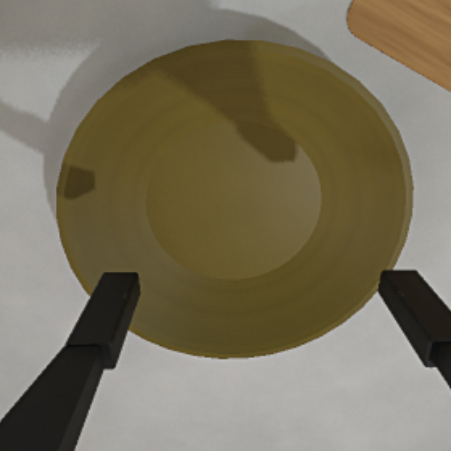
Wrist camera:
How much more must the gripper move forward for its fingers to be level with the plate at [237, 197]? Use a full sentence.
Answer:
Looking down the gripper's axis, the fingertips are behind the plate at [237, 197] by 5.8 centimetres.
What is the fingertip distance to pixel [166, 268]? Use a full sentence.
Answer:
Measured at the fingertips, my distance to pixel [166, 268] is 7.5 centimetres.
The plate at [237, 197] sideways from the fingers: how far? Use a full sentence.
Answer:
The left/right gap between the gripper fingers and the plate at [237, 197] measures 0.5 centimetres left.
